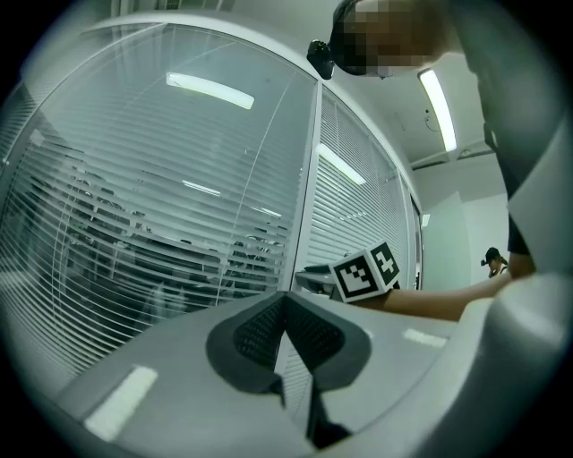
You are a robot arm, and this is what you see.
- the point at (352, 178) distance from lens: 0.555 metres
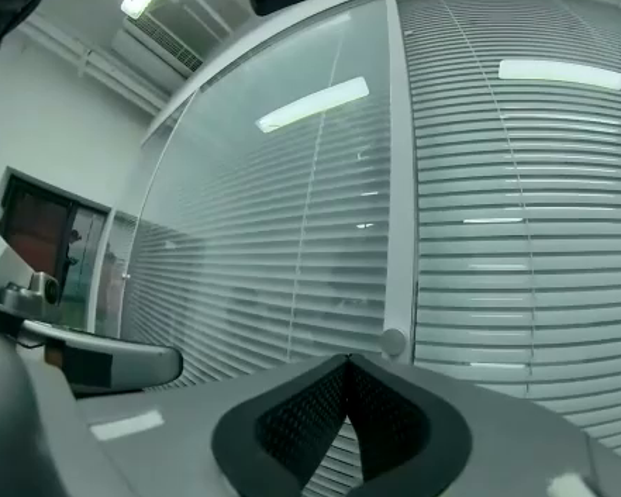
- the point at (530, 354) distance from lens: 0.137 metres
